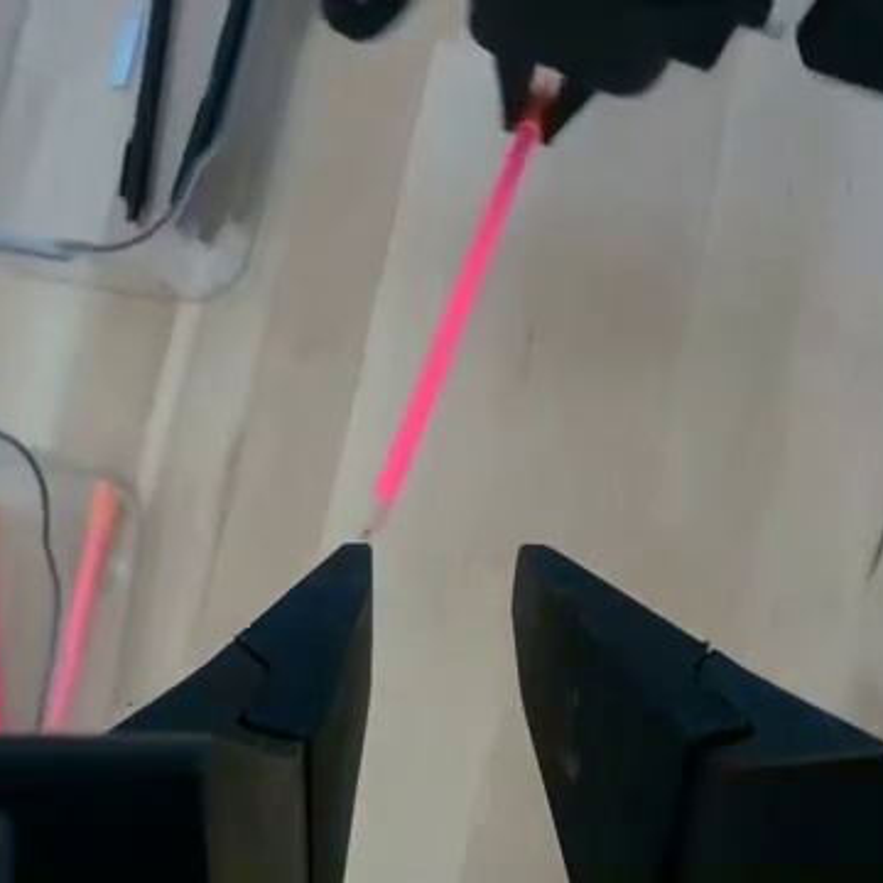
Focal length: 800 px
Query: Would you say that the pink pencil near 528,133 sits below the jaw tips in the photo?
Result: No
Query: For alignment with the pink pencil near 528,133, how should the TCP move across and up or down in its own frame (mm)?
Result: Right 46 millimetres, then up 66 millimetres
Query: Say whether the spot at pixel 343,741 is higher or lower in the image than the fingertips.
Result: Lower
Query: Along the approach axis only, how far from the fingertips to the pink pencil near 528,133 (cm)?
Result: Roughly 21.9 centimetres
